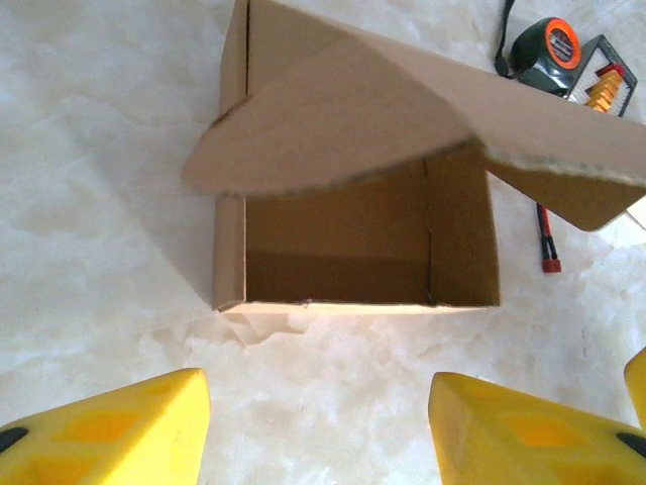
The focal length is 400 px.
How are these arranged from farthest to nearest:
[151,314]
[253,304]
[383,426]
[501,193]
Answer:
[501,193]
[383,426]
[151,314]
[253,304]

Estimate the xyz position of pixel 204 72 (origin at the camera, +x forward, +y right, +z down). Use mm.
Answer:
(234, -66, -103)

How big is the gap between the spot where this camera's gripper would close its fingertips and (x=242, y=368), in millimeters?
123

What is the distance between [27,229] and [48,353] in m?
0.06

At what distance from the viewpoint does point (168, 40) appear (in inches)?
9.01

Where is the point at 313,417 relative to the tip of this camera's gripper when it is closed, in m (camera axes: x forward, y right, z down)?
(0.122, -0.002, 0.059)

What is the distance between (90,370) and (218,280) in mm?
69

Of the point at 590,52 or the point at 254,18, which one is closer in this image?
the point at 254,18

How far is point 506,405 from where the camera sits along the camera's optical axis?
0.239 ft

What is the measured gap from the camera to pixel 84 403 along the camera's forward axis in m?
0.07

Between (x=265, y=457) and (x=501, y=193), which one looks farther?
(x=501, y=193)

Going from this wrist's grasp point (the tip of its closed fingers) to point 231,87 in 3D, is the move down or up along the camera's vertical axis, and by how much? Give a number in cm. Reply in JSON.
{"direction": "up", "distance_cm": 11.3}

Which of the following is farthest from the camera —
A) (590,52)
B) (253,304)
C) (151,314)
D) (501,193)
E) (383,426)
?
(590,52)

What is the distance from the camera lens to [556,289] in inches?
12.64

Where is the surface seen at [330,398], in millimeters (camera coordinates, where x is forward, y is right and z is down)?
(222, 8, 86)

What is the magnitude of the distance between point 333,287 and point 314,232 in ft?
0.11

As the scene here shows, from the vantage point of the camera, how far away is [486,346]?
277 mm

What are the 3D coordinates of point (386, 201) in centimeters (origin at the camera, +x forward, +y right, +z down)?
(26.7, 4.7, -3.0)

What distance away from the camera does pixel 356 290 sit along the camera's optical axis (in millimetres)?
243

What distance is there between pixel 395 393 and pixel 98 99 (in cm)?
23.4

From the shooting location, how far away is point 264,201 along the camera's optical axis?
231mm

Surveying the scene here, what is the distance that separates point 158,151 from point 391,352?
17.8 centimetres

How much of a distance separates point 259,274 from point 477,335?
0.530ft

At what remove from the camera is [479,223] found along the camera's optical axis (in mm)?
237

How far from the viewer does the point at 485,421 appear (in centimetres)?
6.7

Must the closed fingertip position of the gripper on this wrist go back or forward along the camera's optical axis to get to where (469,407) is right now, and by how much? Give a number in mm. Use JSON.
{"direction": "back", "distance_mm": 21}

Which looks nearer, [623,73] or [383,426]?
[383,426]
